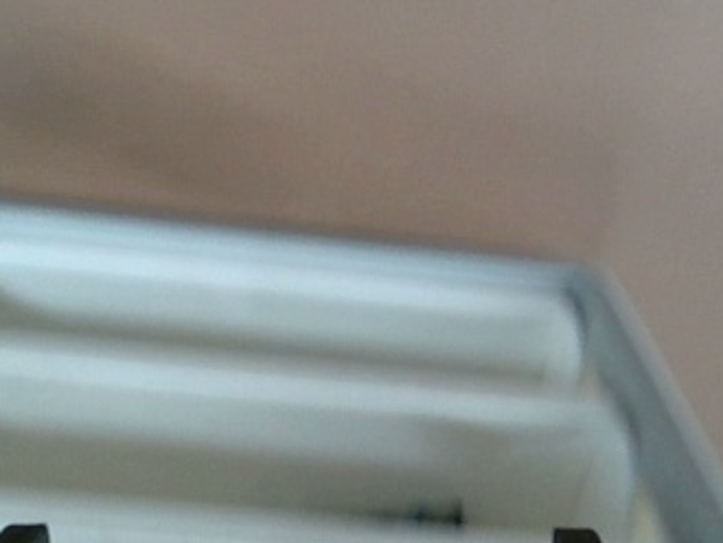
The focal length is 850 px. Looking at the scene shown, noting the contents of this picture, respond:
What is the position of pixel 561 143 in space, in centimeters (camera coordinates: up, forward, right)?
(4.9, 32.3, 7.6)

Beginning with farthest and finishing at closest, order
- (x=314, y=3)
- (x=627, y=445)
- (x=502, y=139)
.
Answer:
(x=502, y=139)
(x=314, y=3)
(x=627, y=445)

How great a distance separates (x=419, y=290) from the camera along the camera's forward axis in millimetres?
334

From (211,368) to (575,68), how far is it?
0.168 metres

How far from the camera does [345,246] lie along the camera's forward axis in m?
0.336

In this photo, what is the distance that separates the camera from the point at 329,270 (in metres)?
0.330

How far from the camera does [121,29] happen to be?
29.9 centimetres

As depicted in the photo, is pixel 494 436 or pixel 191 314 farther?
pixel 191 314

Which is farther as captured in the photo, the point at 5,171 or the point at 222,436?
the point at 5,171

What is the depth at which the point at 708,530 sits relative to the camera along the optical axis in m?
0.232

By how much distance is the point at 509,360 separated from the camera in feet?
1.133

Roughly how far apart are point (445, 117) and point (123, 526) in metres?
0.185

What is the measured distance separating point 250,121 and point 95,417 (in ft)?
0.395

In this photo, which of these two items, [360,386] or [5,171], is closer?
[360,386]

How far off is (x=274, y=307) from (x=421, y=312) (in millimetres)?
58

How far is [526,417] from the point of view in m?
0.275

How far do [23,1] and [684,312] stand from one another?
0.946 ft

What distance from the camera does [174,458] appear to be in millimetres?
287

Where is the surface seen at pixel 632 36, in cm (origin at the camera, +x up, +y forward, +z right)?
(8.4, 30.2, 9.7)

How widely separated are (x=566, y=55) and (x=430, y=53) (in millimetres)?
49

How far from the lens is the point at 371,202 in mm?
335

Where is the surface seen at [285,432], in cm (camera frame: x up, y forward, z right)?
(-5.3, 28.0, -2.5)

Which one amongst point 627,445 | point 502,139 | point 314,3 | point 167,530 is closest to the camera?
point 167,530
